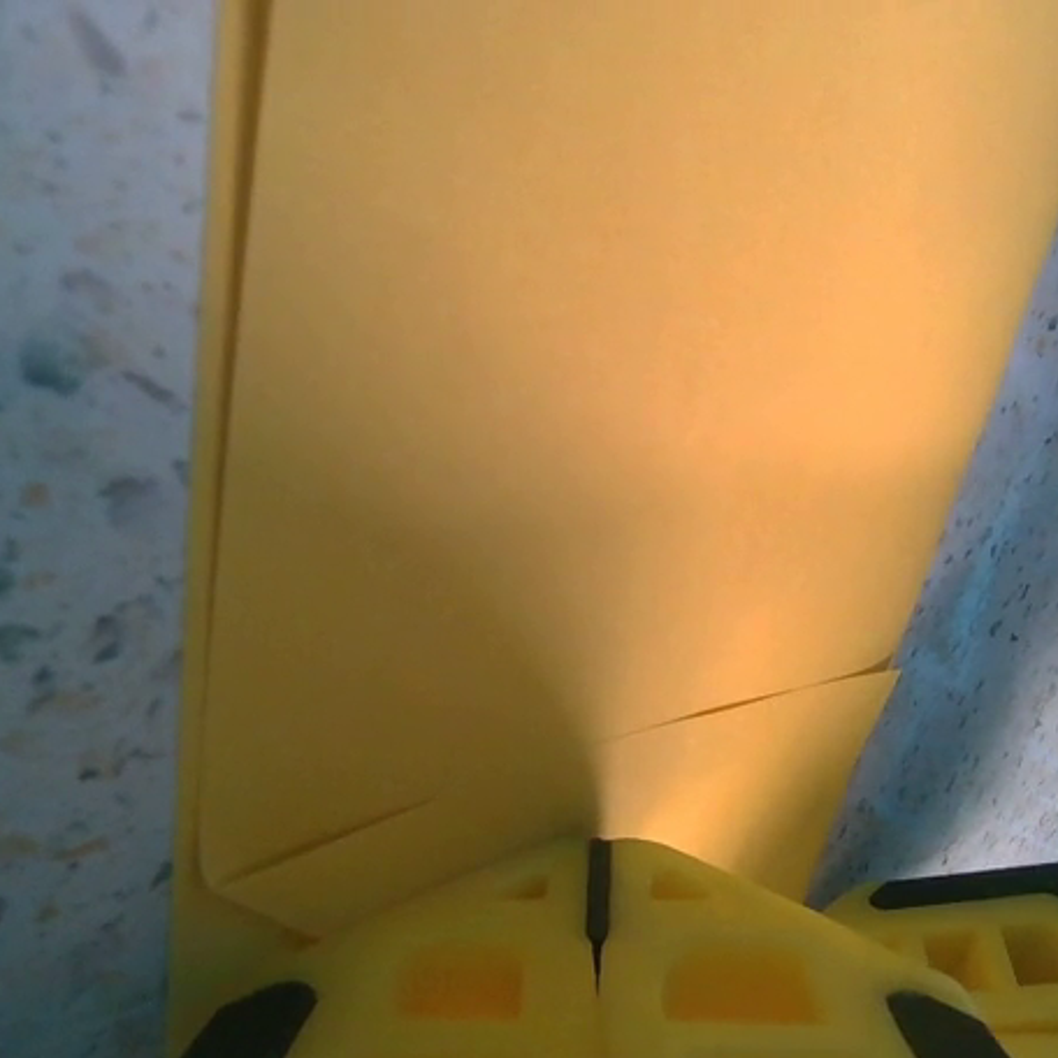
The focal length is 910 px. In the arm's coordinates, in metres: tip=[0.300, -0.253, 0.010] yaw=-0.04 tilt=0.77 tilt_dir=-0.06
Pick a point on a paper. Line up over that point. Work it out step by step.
Paper: pixel (609, 393)
Where the gripper would land: (582, 873)
Offset right in the picture ≈ 0.002 m
Offset up in the picture ≈ 0.052 m
Picture right, in the arm's axes = (cos(yaw), sin(yaw)) = (cos(-0.04), sin(-0.04)) = (0.999, -0.040)
Picture up, in the arm's axes = (-sin(yaw), cos(yaw)) = (0.040, 0.999)
Move = offset right * picture right + offset up * picture up = 0.002 * (0.999, -0.040) + 0.052 * (0.040, 0.999) = (0.004, 0.052) m
Goal = tip + move = (0.300, -0.253) + (0.004, 0.052) = (0.304, -0.201) m
Length of the move = sqrt(0.004^2 + 0.052^2) = 0.052 m
Lined up already (within 0.02 m)? 0.052 >= 0.02, so no
